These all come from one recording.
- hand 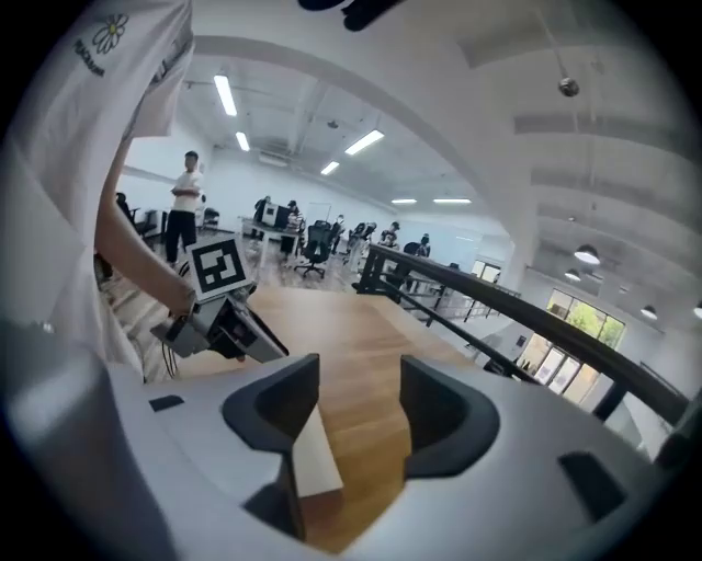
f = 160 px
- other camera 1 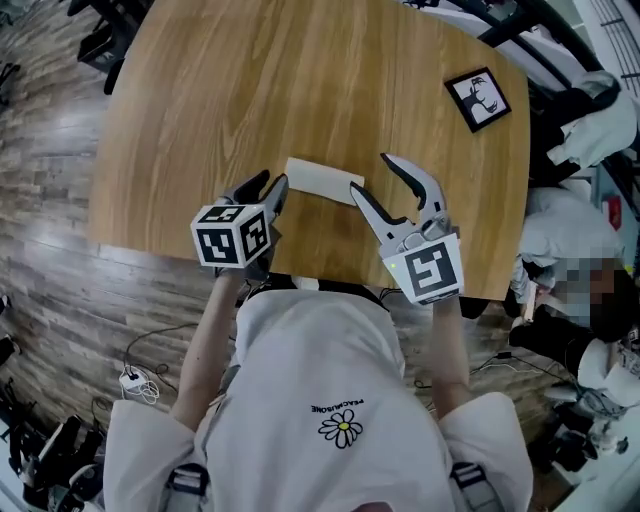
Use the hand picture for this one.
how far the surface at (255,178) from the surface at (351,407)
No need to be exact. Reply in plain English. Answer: Around 684 cm, point to point.
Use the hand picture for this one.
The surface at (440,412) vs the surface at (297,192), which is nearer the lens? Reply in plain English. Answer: It looks like the surface at (440,412) is nearer.
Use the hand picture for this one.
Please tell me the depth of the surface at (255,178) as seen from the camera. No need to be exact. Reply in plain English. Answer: It's roughly 483 cm from the lens.
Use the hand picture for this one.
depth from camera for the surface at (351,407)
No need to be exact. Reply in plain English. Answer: That's 26 cm.
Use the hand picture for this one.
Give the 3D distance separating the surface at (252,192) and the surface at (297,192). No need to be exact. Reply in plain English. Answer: I get 162 cm.
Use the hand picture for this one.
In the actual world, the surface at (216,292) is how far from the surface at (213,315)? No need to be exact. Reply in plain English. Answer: They're about 3 cm apart.
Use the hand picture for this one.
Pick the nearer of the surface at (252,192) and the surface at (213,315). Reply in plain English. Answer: The surface at (213,315), it seems.
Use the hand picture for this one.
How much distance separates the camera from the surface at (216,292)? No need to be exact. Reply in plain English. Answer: Somewhere near 15 cm.
